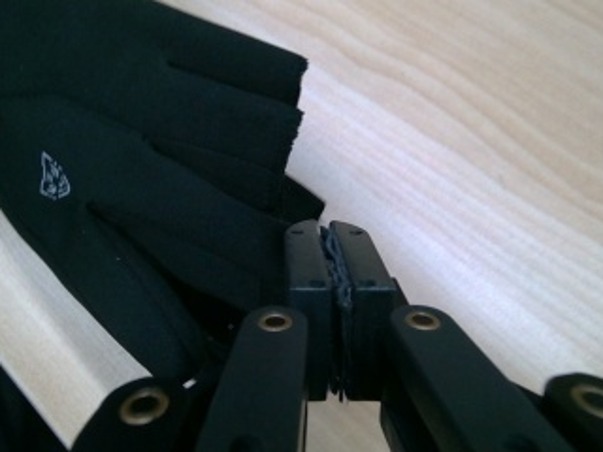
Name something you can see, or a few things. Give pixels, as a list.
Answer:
- glove (328,234)

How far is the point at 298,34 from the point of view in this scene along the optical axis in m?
0.231

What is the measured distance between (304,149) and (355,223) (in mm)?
46

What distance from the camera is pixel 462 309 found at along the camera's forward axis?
7.27 inches

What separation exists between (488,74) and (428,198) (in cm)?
8.4

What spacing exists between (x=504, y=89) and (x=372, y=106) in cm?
7.3

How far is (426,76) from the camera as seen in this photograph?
0.736ft

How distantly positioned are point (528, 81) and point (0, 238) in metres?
0.282

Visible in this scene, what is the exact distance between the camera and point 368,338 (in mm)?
79

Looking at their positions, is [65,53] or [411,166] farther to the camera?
[411,166]

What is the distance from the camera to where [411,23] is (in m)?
0.235

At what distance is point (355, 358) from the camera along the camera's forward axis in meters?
0.080

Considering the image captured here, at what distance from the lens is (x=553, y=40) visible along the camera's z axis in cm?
23.4

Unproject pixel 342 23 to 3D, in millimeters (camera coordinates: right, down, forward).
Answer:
(23, -116, 234)

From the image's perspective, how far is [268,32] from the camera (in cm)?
23.1

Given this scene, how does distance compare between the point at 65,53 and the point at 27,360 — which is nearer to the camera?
the point at 65,53

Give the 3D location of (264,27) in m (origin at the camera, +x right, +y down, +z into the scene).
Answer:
(-0.021, -0.113, 0.232)

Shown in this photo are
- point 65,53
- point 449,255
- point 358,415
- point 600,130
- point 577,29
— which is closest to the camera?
point 65,53
